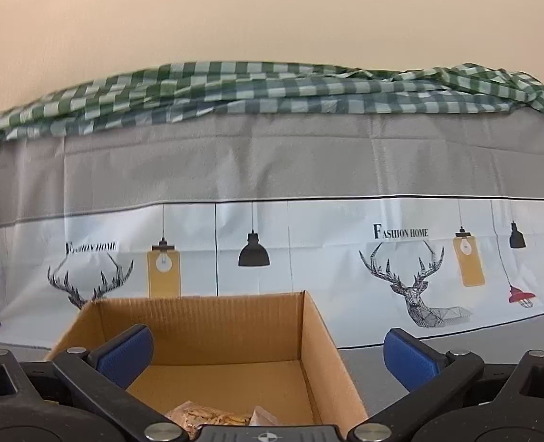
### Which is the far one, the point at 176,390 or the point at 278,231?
the point at 278,231

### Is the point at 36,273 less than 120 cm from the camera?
yes

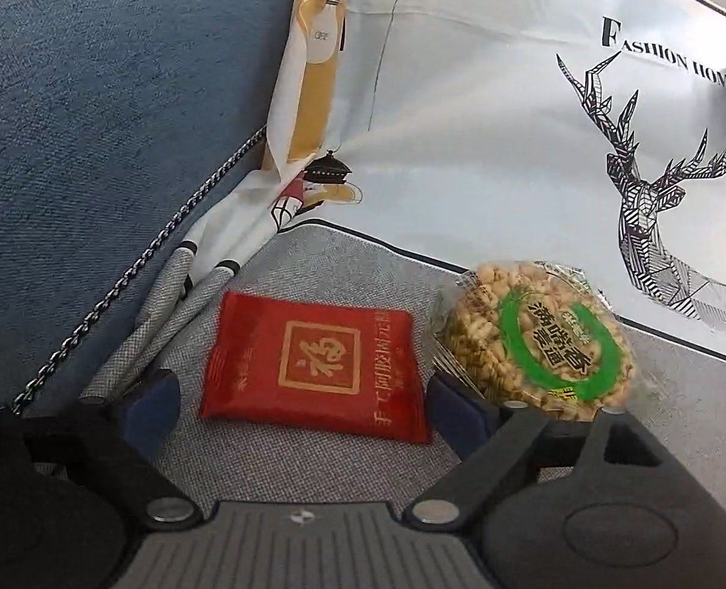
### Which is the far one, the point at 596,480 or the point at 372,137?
the point at 372,137

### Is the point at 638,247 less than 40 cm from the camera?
yes

